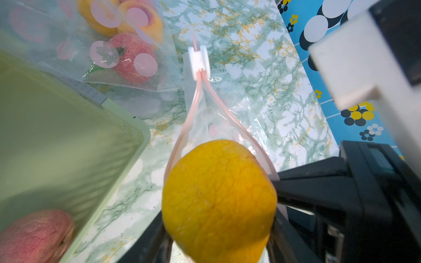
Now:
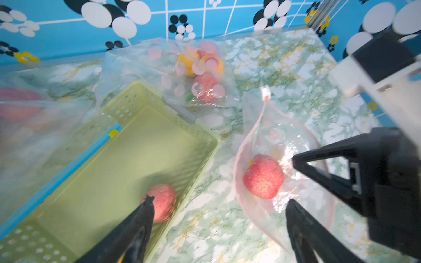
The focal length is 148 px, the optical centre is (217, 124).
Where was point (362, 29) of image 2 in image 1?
[321, 12]
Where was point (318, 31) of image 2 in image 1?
[280, 6]
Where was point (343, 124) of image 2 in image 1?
[295, 112]
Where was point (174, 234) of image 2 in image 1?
out of view
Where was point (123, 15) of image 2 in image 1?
out of view
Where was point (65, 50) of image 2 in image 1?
out of view
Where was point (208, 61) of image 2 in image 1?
[131, 10]
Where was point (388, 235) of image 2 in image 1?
moved
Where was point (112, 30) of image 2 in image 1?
out of view
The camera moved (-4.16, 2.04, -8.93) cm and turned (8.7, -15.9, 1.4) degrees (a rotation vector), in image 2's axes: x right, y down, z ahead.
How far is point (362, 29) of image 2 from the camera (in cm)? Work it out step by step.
Match in image 1: (321, 12)
Lens distortion: small, but non-square pixels can throw off triangulation
Depth ≈ 51.9 cm
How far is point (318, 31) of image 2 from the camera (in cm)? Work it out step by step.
Match in image 1: (280, 6)
Lens distortion: small, but non-square pixels can throw off triangulation
Depth ≈ 65.5 cm
